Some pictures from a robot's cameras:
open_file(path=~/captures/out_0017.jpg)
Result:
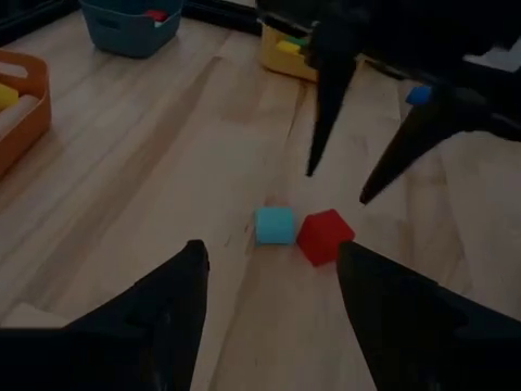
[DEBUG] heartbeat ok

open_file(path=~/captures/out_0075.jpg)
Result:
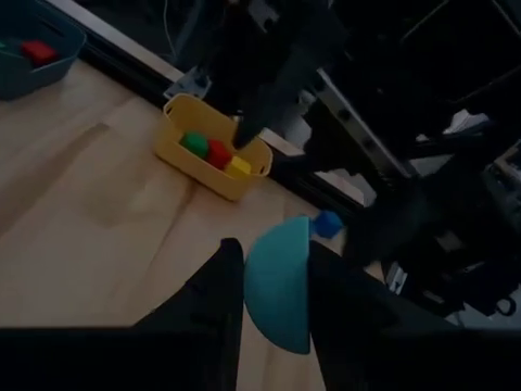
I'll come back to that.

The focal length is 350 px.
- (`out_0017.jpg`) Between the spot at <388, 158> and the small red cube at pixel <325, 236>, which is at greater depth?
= small red cube at pixel <325, 236>
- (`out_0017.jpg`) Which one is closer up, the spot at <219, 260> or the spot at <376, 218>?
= spot at <219, 260>
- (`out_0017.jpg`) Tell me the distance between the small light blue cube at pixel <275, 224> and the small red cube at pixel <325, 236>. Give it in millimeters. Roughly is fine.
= 42
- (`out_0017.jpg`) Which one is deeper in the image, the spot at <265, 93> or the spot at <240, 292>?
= spot at <265, 93>
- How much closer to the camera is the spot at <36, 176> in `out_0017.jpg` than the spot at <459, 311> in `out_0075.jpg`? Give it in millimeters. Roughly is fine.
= 380
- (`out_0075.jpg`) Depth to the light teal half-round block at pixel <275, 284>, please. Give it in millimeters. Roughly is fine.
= 88
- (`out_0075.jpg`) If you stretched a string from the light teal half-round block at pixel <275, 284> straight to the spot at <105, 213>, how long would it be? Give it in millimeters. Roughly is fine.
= 286
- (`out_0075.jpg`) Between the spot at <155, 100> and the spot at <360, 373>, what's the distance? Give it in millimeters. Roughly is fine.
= 524
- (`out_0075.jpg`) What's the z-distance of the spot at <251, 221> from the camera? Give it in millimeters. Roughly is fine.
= 460
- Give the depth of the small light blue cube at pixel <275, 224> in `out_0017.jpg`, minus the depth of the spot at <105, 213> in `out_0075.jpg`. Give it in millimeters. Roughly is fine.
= -47
